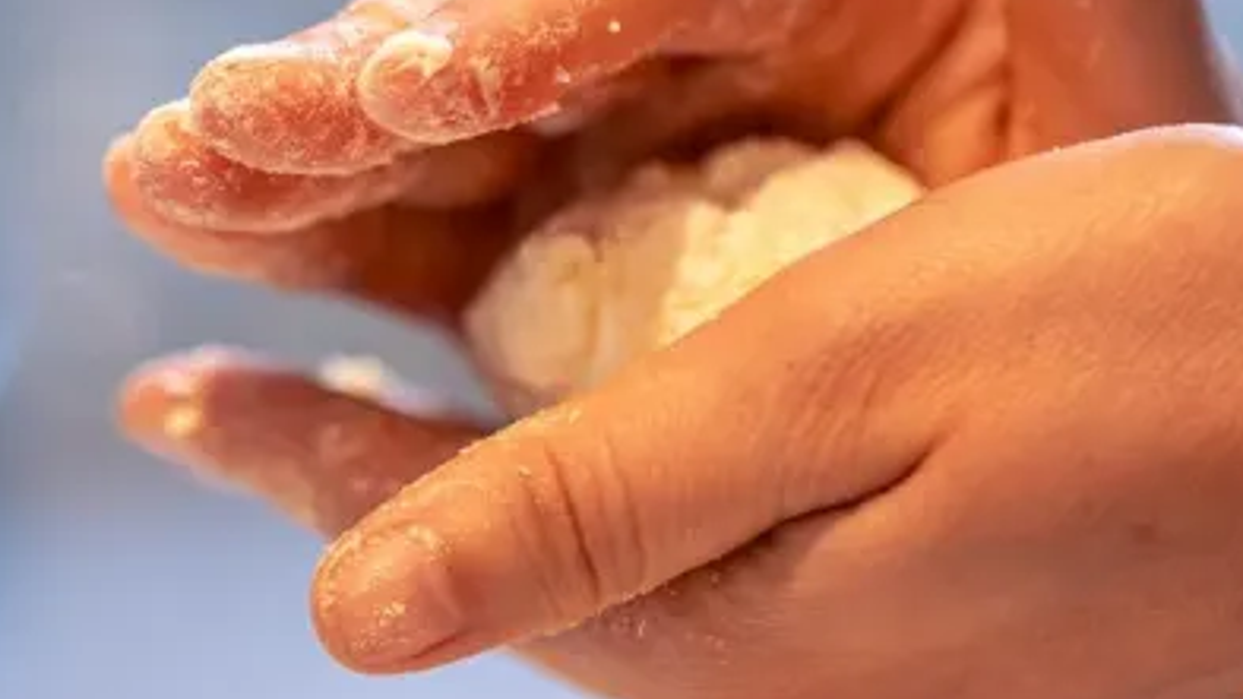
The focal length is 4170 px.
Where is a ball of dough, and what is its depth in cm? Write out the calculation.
Pixel: (665, 257)
Opposite edges: (472, 352), (877, 156)
Size in pixels = sqrt((877 - 472)^2 + (352 - 156)^2) = 450 px
Actual size ≈ 5.2 cm
Depth = focal length * actual size / size in pixels = 4170 * 5.2 / 450 = 48.2 cm
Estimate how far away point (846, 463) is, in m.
0.42
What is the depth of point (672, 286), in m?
0.47
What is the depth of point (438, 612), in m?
0.42
